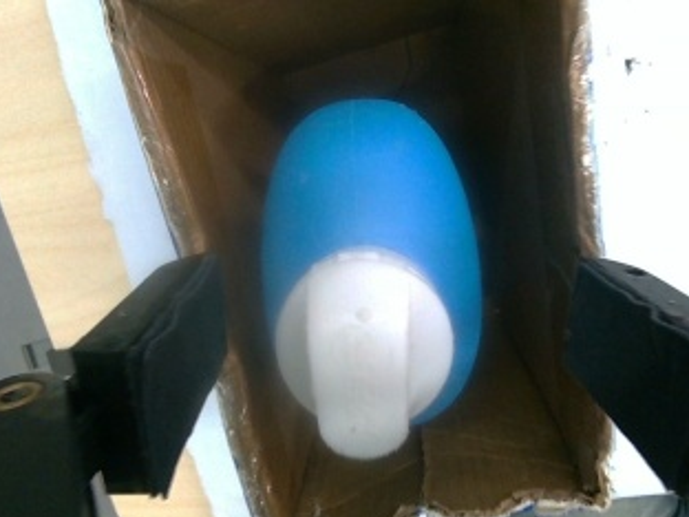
**Question:** Tell me the width of the white cap in the real world. Measure in cm.
**Answer:** 3.1 cm

**Question:** the depth at the white cap (cm)?
**Answer:** 7.7 cm

**Question:** How far away does the bottle sit from the point where this was shot (cm)?
**Answer:** 8.8 cm

